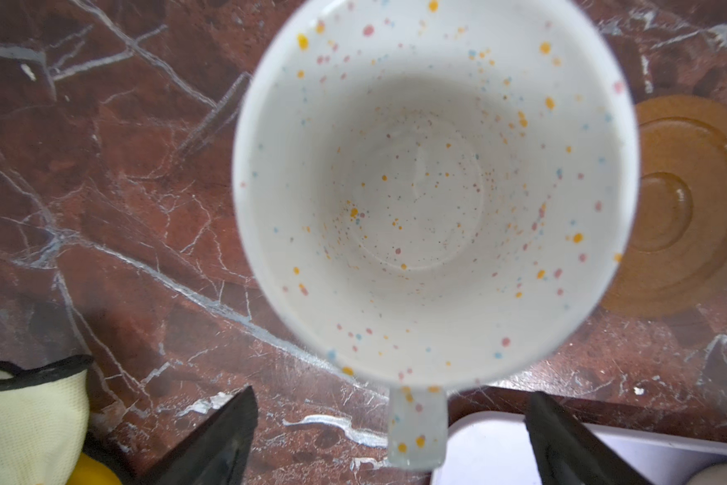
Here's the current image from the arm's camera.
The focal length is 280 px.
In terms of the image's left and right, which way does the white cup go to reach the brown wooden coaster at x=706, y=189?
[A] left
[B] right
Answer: [B] right
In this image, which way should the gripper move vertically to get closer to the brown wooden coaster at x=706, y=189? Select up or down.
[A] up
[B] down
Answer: [A] up
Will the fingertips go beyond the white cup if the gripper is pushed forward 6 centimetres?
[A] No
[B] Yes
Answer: [A] No
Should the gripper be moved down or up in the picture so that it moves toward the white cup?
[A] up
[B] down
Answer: [A] up
